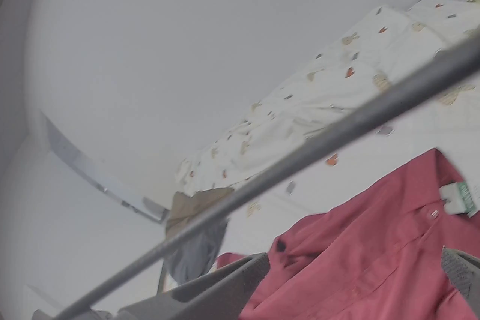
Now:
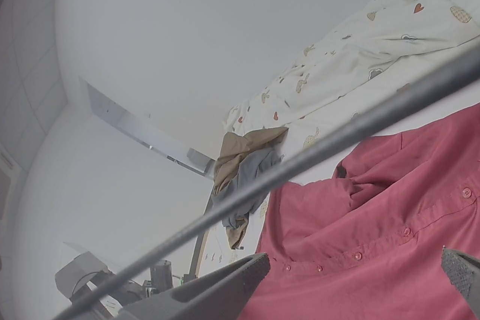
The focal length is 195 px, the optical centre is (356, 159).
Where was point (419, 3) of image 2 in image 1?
[351, 66]
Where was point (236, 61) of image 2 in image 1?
[187, 114]
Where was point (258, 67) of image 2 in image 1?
[209, 120]
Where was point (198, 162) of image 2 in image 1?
[154, 209]
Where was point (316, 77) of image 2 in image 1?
[257, 140]
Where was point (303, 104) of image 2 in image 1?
[247, 165]
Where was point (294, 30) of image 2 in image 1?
[242, 85]
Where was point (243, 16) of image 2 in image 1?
[193, 70]
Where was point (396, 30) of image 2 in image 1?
[327, 98]
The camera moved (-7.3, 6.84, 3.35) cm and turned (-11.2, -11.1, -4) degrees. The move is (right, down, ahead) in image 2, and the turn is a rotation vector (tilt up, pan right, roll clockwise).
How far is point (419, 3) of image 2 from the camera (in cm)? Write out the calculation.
Same point in image 1: (351, 66)
Lens distortion: too large to triangulate
Depth by eye ≈ 46.4 cm
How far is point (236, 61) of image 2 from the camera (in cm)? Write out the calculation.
Same point in image 1: (187, 114)
Lens distortion: too large to triangulate
Depth by eye ≈ 104.6 cm
